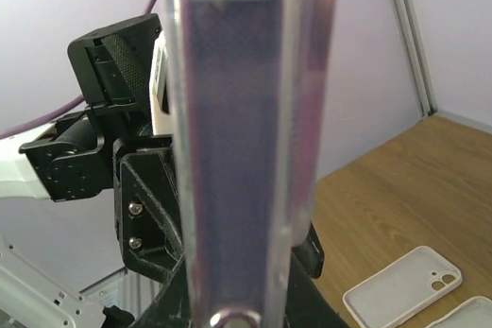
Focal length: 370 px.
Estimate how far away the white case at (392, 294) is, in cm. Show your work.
True size ≈ 15.3 cm
Opposite edges: (355, 319), (447, 260)
Size in pixels = √((447 - 355)² + (319 - 260)²) = 109 px
Distance = focal length · true size / size in pixels = 370 · 15.3 / 109 = 51.9 cm
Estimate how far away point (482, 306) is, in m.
0.443
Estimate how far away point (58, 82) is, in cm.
67.3
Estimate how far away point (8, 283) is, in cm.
42.1
